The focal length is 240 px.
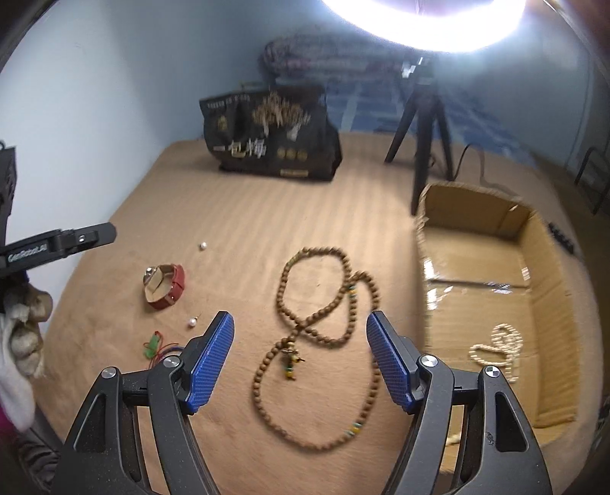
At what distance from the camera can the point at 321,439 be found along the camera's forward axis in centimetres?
14.6

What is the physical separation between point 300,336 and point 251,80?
102.9 cm

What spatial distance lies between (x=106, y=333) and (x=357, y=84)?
1.09 metres

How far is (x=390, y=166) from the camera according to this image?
1.148 feet

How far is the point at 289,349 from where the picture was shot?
0.19 meters

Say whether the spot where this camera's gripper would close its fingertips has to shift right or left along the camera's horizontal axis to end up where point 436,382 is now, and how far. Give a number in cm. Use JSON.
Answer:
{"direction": "right", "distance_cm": 4.4}

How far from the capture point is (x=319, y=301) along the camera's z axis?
0.23 metres

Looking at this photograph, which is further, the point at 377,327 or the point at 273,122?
the point at 273,122

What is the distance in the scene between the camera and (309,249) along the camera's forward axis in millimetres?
261

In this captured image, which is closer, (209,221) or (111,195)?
(209,221)

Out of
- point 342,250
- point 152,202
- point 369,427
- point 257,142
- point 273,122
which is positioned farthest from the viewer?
point 152,202

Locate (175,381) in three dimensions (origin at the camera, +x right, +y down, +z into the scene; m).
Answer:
(-0.043, 0.045, 0.065)

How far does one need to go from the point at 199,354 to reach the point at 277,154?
32.3 cm

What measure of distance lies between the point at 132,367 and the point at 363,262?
300mm

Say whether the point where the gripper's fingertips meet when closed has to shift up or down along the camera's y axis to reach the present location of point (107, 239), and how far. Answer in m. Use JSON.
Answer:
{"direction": "up", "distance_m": 0.048}

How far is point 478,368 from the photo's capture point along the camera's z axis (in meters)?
0.15

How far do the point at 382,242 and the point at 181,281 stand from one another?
243 mm

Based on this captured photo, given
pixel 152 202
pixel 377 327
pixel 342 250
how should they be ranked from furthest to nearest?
pixel 152 202 > pixel 342 250 > pixel 377 327

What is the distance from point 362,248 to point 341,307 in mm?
75

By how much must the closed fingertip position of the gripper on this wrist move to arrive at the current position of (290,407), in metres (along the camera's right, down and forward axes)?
(-0.009, 0.094, 0.038)

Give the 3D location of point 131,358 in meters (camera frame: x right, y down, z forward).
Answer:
(-0.205, 0.127, 0.209)

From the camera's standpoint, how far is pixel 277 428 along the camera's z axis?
154 mm

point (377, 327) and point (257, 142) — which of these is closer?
point (377, 327)

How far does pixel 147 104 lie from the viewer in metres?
0.42

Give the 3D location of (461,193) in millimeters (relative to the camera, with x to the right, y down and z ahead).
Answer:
(179, -67, 210)

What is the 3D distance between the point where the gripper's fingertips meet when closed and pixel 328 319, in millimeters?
92

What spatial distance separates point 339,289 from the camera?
0.23 metres
